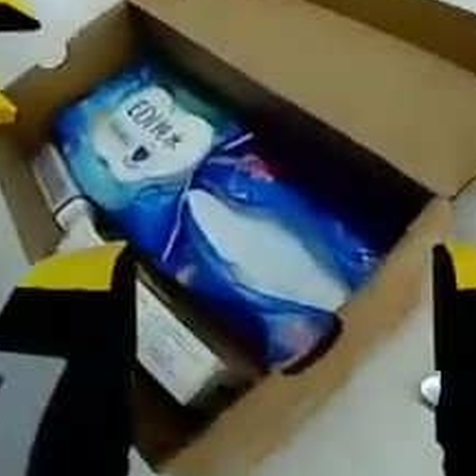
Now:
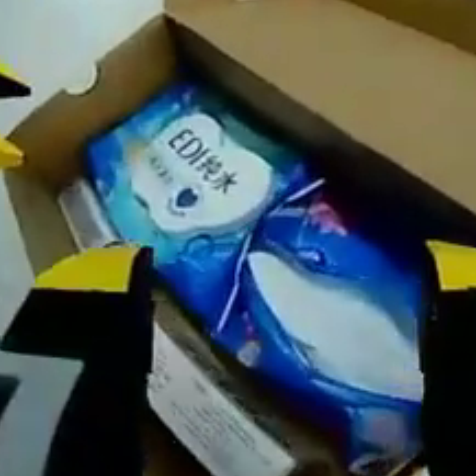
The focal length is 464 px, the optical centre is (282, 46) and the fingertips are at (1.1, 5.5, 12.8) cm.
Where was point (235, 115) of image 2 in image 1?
[186, 87]
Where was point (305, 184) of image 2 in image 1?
[238, 136]
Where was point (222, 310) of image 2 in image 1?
[166, 244]
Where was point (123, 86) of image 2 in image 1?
[89, 63]
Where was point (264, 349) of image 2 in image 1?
[198, 270]
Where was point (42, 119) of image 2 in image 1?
[20, 88]
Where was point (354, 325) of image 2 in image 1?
[273, 248]
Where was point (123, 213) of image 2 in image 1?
[86, 171]
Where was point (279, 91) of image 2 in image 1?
[226, 64]
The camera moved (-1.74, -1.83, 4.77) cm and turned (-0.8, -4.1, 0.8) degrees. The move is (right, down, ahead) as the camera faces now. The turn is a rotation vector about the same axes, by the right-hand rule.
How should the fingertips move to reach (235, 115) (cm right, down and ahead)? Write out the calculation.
Match in image 1: (186, 87)
Lens distortion: small
With the camera's turn undone = (186, 87) rotated by (0.8, 4.1, -0.8) degrees = (221, 81)
Parallax in y = 81 - 115 = -34 px
Pixels from centre = 81 - 46 = 35 px
Depth = (focal length * move down - pixels from centre * move ahead) / parallax = (464 * (-1.83) - 35 * 4.77) / (-34) = (-849.12 - 166.95) / (-34) = -1016.07 / (-34) = 29.9 cm
Right of the camera = (x - centre x) * depth / focal length = (235 - 282) * 29.9 / 464 = -3.0 cm
Down from the camera = (y - centre y) * depth / focal length = (115 - 46) * 29.9 / 464 = 4.4 cm
From the fingertips = (right, down, depth) - fingertips = (-3.0, 4.4, 29.9) - (1.1, 5.5, 12.8) = (-4.1, -1.1, 17.1) cm
Between the fingers? no
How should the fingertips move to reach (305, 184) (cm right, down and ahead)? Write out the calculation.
Match in image 1: (238, 136)
Lens distortion: small
With the camera's turn undone = (238, 136) rotated by (0.8, 4.1, -0.8) degrees = (273, 129)
Parallax in y = 129 - 184 = -55 px
Pixels from centre = 129 - 46 = 83 px
Depth = (focal length * move down - pixels from centre * move ahead) / parallax = (464 * (-1.83) - 83 * 4.77) / (-55) = (-849.12 - 395.91) / (-55) = -1245.03 / (-55) = 22.6 cm
Right of the camera ≈ 1.1 cm
Down from the camera ≈ 6.9 cm
From the fingertips = (right, down, depth) - fingertips = (1.1, 6.9, 22.6) - (1.1, 5.5, 12.8) = (0.0, 1.4, 9.8) cm
Between the fingers? no
